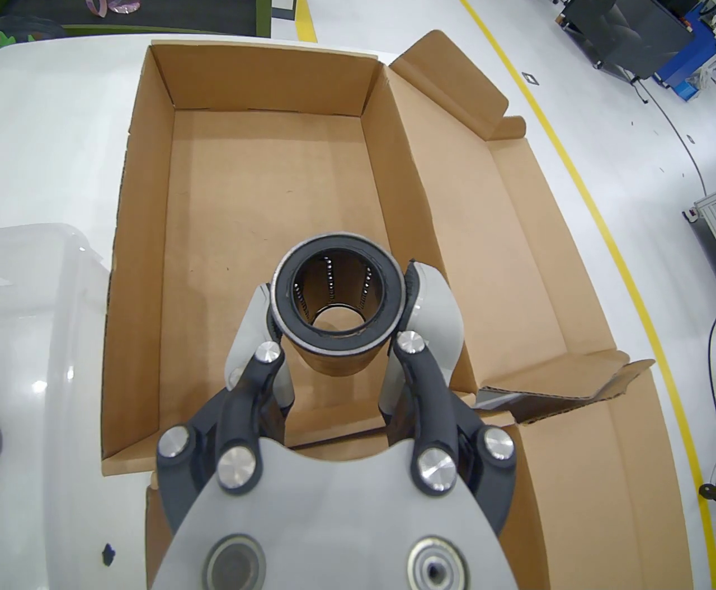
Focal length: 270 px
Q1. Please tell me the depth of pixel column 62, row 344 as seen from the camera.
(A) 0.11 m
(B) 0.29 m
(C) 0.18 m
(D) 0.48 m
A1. A

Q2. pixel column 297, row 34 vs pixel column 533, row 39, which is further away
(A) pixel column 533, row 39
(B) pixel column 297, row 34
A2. A

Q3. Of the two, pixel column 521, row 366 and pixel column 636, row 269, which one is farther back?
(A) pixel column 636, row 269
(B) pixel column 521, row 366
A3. A

